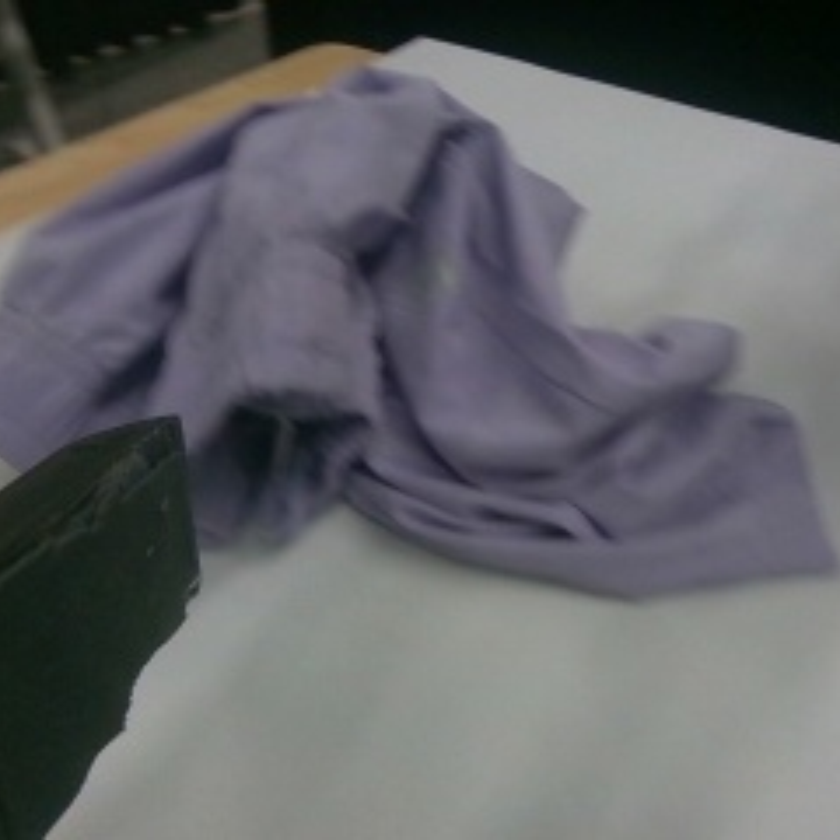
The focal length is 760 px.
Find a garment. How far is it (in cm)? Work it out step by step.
Location: (404, 351)
Edge pixels: (3, 280), (737, 358)
Size in pixels = √((737 - 3)² + (358 - 280)²) = 738 px
Physical size ≈ 22.2 cm
Depth = focal length × physical size / size in pixels = 760 × 22.2 / 738 = 22.9 cm
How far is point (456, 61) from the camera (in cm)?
56.1
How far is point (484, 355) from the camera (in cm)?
24.0
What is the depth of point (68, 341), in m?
0.212
